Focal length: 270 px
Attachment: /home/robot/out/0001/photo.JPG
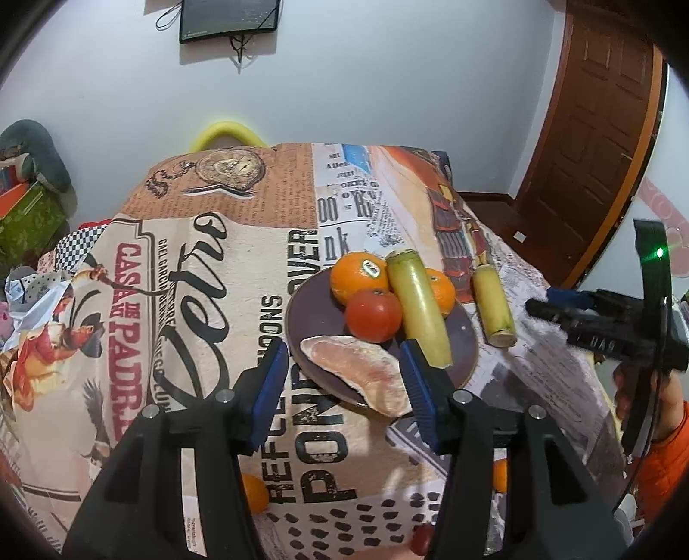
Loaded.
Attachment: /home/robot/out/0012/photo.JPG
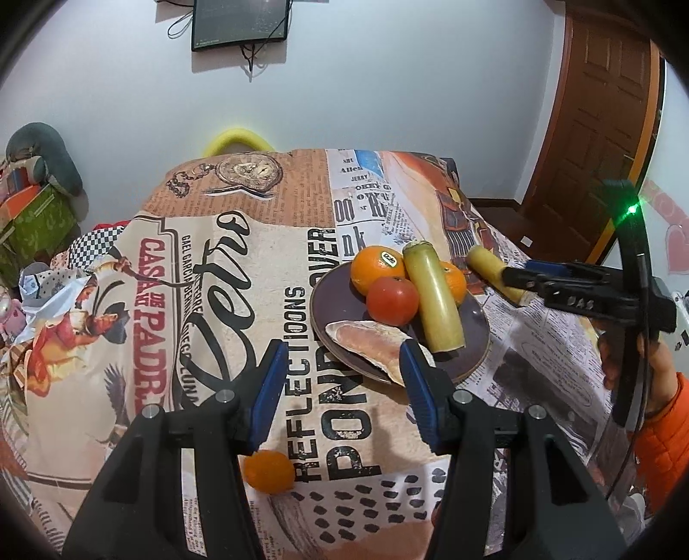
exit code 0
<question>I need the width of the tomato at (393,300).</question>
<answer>Roughly 4.9 cm.</answer>
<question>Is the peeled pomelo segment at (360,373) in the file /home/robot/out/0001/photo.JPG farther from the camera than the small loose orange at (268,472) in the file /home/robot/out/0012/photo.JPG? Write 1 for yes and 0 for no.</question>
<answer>1</answer>
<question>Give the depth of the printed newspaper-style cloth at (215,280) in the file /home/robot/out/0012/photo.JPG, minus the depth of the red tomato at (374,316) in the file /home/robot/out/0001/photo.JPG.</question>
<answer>5.5 cm.</answer>
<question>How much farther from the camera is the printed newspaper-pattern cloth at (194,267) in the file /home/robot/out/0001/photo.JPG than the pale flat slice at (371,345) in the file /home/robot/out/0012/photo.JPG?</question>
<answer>4.2 cm.</answer>
